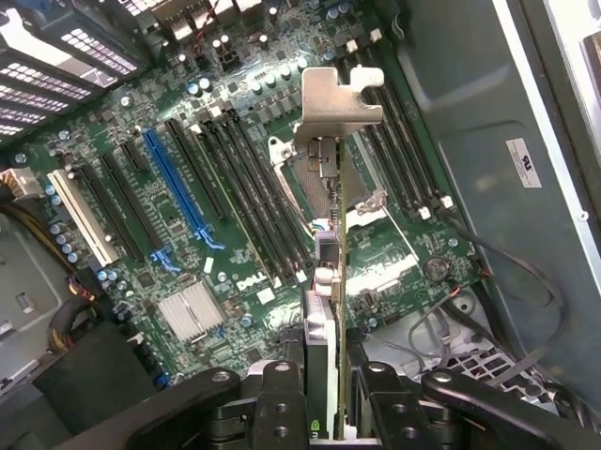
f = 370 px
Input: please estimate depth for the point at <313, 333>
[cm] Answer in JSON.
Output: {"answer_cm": 14.1}
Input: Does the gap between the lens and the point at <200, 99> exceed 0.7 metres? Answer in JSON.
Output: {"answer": false}
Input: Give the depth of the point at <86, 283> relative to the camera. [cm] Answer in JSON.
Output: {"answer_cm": 30.1}
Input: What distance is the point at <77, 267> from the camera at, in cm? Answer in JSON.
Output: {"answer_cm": 31.7}
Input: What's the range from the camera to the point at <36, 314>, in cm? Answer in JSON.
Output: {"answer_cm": 26.8}
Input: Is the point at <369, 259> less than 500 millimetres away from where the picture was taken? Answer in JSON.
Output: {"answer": true}
